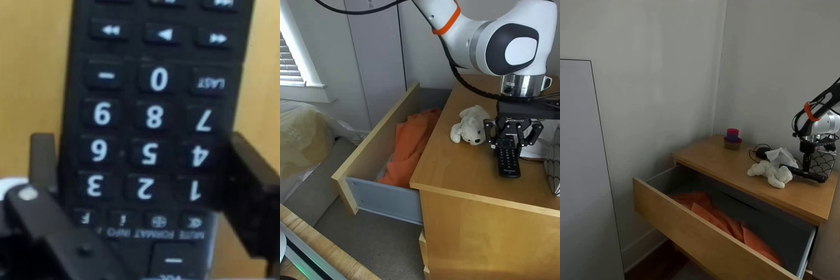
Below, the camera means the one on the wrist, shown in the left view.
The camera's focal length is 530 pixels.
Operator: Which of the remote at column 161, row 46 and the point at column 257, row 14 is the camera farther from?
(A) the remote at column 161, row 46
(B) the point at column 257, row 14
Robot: (B) the point at column 257, row 14
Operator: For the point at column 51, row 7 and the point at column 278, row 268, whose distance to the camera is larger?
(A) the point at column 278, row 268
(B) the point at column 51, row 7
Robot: (B) the point at column 51, row 7
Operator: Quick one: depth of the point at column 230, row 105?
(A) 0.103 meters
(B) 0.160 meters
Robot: (B) 0.160 meters
